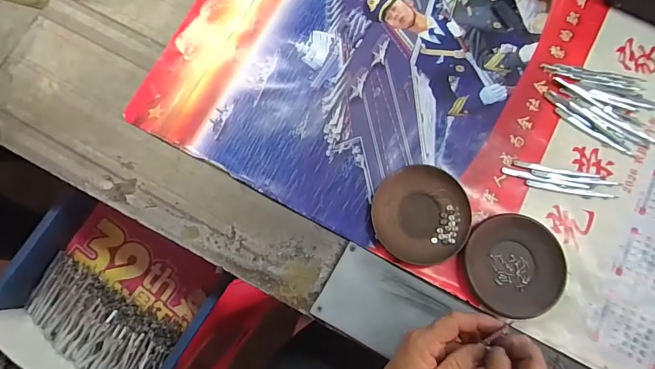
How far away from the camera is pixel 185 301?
0.619 meters

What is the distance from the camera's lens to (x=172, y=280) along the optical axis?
62.7cm

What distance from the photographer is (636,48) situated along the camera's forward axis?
0.519 meters

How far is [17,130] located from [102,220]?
0.634 ft

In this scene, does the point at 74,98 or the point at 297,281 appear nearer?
the point at 297,281

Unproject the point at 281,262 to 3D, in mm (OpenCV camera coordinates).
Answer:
(-55, 94, 462)

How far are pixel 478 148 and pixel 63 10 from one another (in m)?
0.599

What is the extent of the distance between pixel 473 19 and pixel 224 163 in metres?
0.390

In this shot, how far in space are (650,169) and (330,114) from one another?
401 mm

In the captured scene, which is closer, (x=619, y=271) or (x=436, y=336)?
(x=436, y=336)

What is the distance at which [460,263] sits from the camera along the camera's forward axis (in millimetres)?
450

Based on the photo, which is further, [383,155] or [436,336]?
[383,155]

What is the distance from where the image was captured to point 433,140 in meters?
0.489

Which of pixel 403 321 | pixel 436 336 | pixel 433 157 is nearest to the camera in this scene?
pixel 436 336

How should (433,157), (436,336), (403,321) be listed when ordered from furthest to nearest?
1. (433,157)
2. (403,321)
3. (436,336)

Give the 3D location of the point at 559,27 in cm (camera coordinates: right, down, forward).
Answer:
(31.4, -21.2, 52.0)

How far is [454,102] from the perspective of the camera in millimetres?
498

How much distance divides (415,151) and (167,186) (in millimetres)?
316

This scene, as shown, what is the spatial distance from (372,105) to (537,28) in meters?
0.250

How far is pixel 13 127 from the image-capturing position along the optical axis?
0.506m

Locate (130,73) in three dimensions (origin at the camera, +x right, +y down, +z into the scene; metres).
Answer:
(-0.264, -0.149, 0.517)

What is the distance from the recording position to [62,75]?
521 millimetres

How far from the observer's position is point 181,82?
1.682 ft
